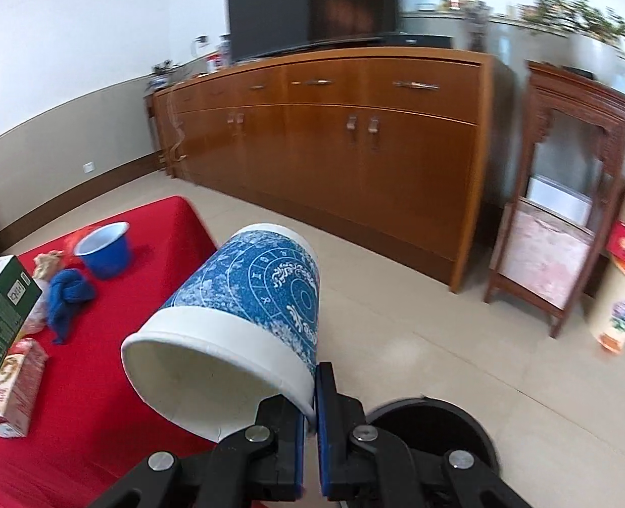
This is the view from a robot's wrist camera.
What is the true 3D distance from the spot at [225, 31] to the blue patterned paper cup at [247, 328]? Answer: Roughly 2.474 m
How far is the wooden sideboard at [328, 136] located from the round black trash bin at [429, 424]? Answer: Roughly 1.010 m
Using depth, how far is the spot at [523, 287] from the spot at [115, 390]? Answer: Roughly 1.074 m
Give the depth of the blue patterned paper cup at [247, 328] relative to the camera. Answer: Roughly 0.089 m
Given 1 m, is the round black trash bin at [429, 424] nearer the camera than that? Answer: Yes
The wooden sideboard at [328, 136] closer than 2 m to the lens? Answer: Yes
